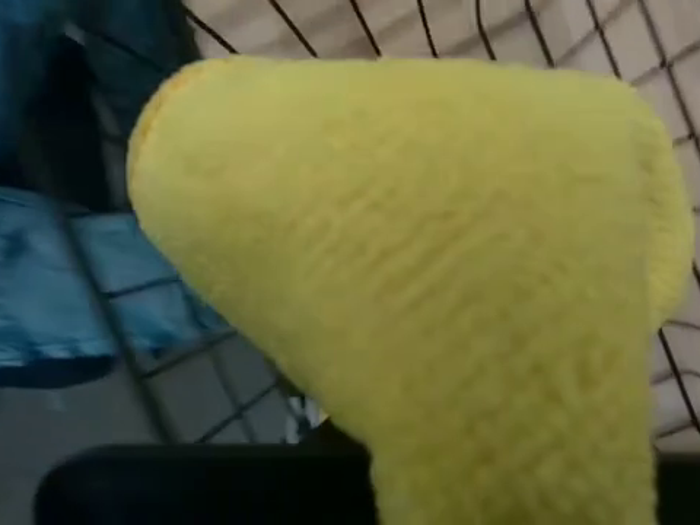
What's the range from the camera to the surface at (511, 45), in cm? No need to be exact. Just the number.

22

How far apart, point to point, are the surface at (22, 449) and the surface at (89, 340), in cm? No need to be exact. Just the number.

89

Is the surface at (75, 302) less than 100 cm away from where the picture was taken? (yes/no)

yes

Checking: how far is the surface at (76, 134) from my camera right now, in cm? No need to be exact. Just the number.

65

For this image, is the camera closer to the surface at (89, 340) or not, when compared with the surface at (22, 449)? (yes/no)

yes

